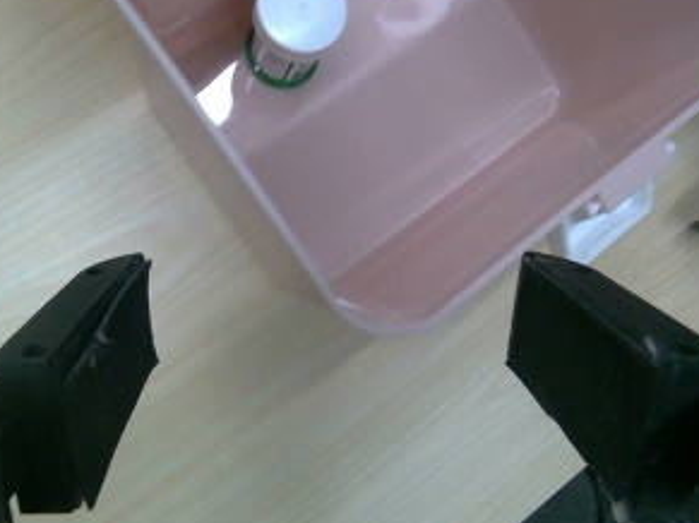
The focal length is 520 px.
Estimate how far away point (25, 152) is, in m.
0.26
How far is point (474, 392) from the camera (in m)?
0.30
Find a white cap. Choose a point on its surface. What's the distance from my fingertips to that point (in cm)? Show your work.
Where the fingertips would meet: pixel (325, 286), depth ≈ 11.4 cm
White cap: pixel (301, 17), depth ≈ 22.5 cm
Ahead = object depth - fingertip depth = 22.5 - 11.4 = 11.1 cm
Right of the fingertips ≈ -0.1 cm
Down from the fingertips ≈ -10.9 cm
Straight-line distance = √(ahead² + right² + down²) = √(11.1² + (-0.1)² + (-10.9)²) = 15.6 cm
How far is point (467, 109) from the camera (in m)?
0.30
